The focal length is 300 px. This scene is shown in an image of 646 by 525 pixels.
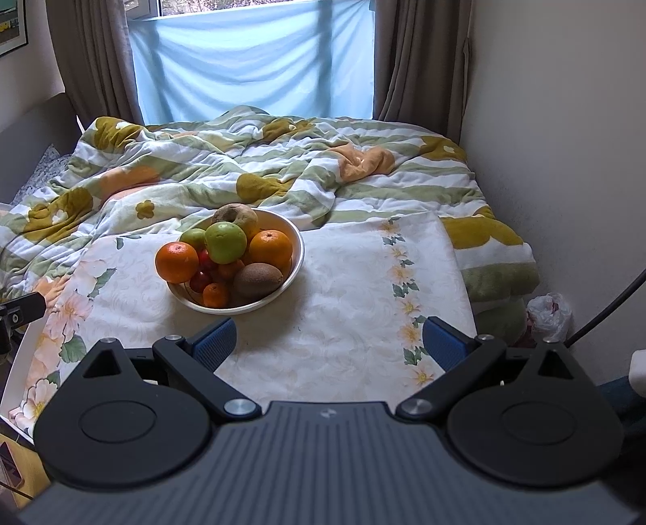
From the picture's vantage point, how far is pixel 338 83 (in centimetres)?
139.2

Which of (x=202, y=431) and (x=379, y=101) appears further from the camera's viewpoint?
(x=379, y=101)

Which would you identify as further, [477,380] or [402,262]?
[402,262]

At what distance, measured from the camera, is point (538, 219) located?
0.762 meters

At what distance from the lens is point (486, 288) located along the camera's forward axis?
0.554 m

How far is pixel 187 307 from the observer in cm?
37.0

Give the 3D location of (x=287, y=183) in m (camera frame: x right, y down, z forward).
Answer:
(-0.120, -0.201, 0.904)

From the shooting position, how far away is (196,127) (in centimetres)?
126.7

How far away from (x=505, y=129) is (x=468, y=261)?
66.0 cm

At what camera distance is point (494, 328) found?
62.1 cm

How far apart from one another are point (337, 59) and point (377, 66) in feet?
0.729

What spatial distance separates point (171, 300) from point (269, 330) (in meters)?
0.152

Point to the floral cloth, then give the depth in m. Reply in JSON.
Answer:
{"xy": [347, 291], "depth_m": 0.396}

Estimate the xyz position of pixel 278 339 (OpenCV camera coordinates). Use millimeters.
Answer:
(-57, 106, 344)

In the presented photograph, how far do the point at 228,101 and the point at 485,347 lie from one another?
1.668 meters

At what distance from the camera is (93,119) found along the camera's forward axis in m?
1.174

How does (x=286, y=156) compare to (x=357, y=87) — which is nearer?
(x=286, y=156)

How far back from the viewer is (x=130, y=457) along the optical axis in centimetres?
3.5
